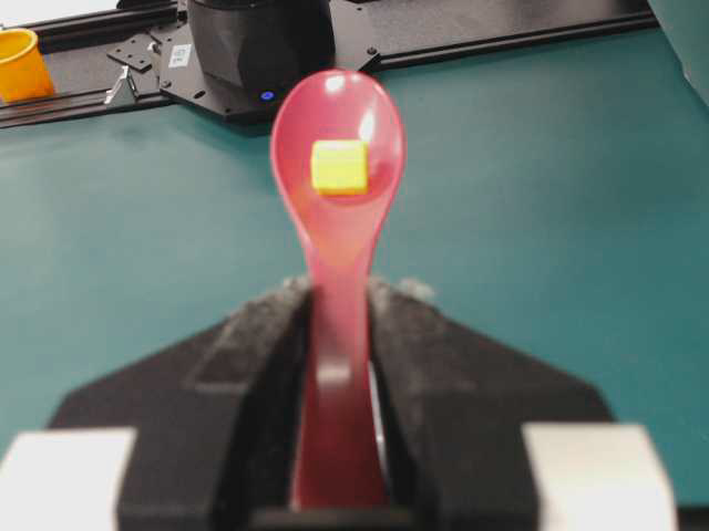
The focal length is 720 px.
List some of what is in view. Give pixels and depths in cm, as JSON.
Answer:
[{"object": "orange cup", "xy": [22, 61], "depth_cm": 64.4}]

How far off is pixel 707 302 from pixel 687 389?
2.80 inches

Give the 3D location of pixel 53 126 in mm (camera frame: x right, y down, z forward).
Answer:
(-268, -136, 652)

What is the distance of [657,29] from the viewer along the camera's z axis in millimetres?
670

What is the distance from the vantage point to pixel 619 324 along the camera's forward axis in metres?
0.454

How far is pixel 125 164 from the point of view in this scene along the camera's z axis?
60.6 cm

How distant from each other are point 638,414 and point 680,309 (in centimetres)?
8.7

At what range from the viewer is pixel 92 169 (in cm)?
60.5

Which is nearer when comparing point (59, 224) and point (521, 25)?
point (59, 224)

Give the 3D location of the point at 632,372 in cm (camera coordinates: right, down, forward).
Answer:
(16.9, 5.8, 43.0)

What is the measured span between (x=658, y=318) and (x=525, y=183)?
0.148 metres

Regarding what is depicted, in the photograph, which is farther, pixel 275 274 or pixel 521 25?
pixel 521 25

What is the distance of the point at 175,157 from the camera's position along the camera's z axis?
605 mm

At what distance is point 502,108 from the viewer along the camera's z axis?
61.2 centimetres

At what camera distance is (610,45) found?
0.661m

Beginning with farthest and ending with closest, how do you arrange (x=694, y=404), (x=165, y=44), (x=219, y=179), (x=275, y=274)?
(x=165, y=44) → (x=219, y=179) → (x=275, y=274) → (x=694, y=404)

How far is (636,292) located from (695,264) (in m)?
0.048

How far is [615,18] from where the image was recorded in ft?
2.206
